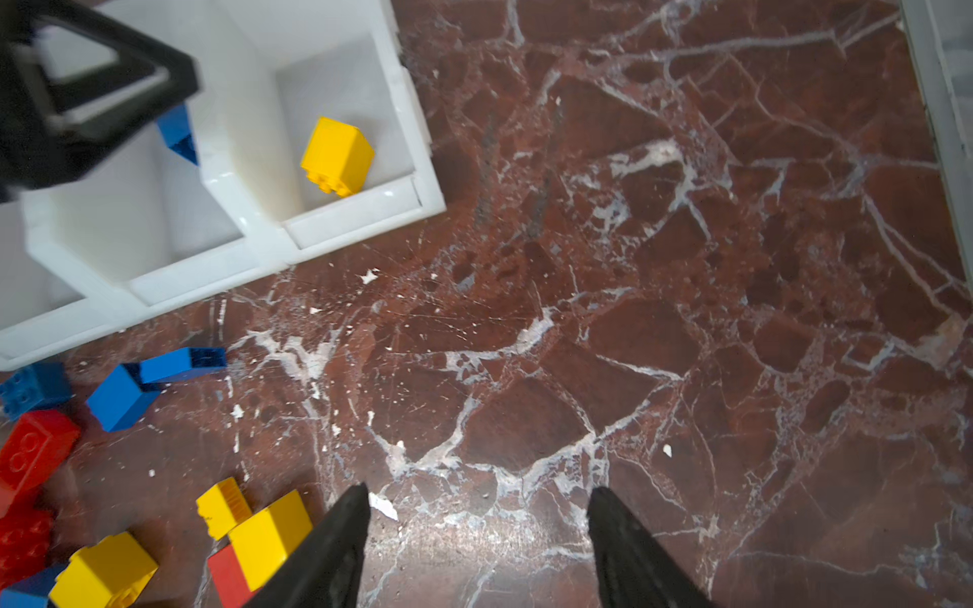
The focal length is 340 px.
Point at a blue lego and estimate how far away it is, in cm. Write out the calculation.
Location: (119, 402)
Edge pixels: (105, 380), (141, 416)
Size in pixels = sqrt((141 - 105)^2 + (416 - 380)^2) = 51 px
True size: about 3.8 cm
Distance from the camera = focal length * true size / size in pixels = 340 * 3.8 / 51 = 25.3 cm
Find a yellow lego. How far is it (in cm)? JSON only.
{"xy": [339, 155], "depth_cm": 24.4}
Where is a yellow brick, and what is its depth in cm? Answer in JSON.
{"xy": [265, 539], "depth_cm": 22.3}
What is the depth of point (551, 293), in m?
0.25
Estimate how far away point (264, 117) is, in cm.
25.5
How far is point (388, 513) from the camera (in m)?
0.25
